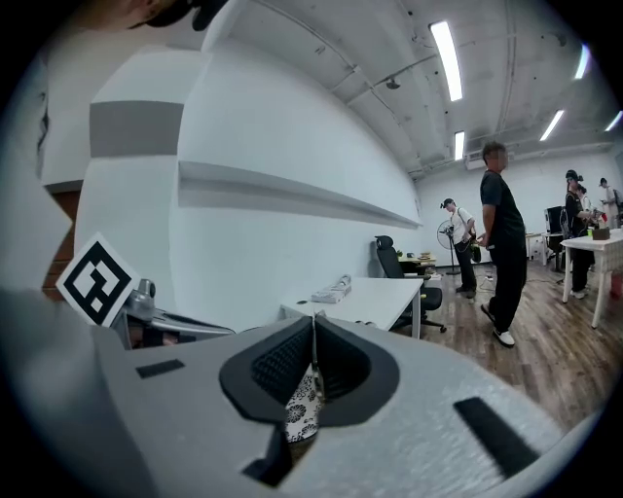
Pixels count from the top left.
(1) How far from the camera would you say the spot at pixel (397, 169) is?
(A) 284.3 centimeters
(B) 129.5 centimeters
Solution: A
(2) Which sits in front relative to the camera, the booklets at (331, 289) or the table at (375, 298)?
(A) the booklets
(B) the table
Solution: B
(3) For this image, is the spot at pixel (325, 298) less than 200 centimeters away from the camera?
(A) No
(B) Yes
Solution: B
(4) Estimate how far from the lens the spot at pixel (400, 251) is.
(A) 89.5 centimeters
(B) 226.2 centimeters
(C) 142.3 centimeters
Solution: B
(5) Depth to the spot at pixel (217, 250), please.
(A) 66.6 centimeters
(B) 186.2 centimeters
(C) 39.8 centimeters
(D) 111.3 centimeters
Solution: A
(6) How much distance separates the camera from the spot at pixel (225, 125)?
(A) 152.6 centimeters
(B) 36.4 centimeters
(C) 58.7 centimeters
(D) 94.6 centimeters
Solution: C
